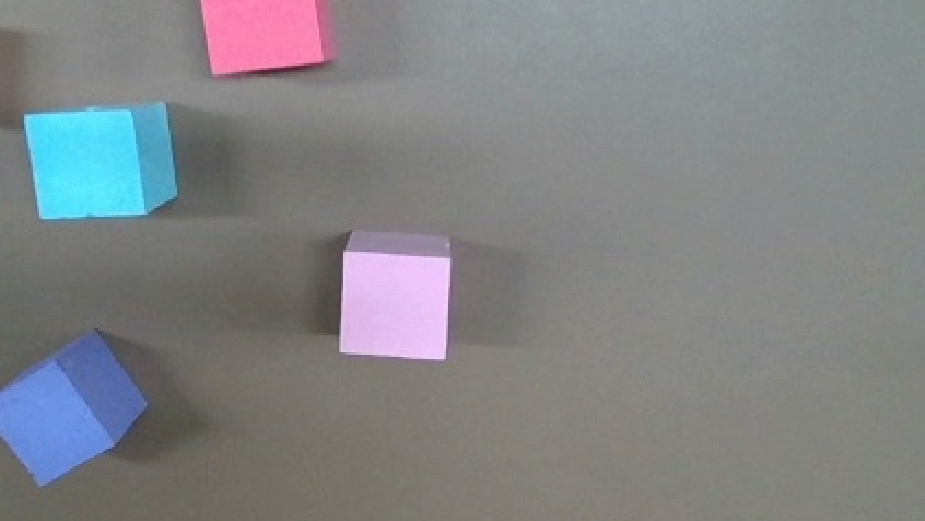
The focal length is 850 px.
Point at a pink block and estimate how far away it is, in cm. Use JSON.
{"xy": [267, 16], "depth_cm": 44.4}
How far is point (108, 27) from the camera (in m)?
0.508
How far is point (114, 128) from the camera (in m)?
0.461
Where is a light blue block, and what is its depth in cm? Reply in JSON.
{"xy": [101, 158], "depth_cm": 46.6}
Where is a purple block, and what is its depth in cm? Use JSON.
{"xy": [394, 272], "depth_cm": 46.6}
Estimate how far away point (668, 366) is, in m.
0.532
